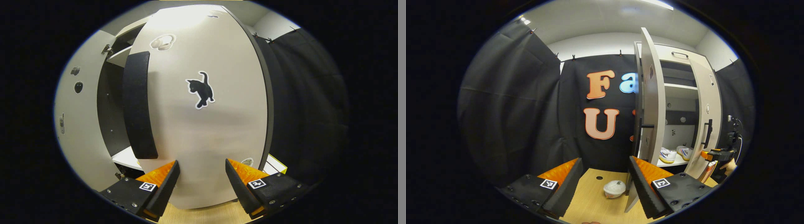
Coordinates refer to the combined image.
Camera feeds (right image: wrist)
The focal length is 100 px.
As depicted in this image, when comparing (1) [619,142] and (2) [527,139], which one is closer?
(2) [527,139]

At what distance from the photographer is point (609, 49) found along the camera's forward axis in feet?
3.491

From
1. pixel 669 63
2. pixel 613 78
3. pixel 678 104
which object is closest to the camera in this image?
pixel 669 63

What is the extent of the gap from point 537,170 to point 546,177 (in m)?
0.788

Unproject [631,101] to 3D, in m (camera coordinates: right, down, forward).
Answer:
(0.216, -0.110, 0.782)

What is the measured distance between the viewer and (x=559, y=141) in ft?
2.588

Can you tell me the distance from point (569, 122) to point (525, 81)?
552 millimetres

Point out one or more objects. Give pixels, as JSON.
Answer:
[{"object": "wooden worktop", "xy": [592, 205]}]

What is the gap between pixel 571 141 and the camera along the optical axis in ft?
2.815

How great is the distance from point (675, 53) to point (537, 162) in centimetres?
128.8

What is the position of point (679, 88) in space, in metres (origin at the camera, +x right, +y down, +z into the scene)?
(0.390, -0.147, 0.399)

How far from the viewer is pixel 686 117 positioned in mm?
589

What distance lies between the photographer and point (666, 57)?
0.392 meters

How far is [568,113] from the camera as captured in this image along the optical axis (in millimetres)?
852

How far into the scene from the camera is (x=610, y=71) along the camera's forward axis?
850 millimetres

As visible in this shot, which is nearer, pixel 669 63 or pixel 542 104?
pixel 669 63

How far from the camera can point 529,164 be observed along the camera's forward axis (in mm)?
479

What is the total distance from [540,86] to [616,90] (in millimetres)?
642
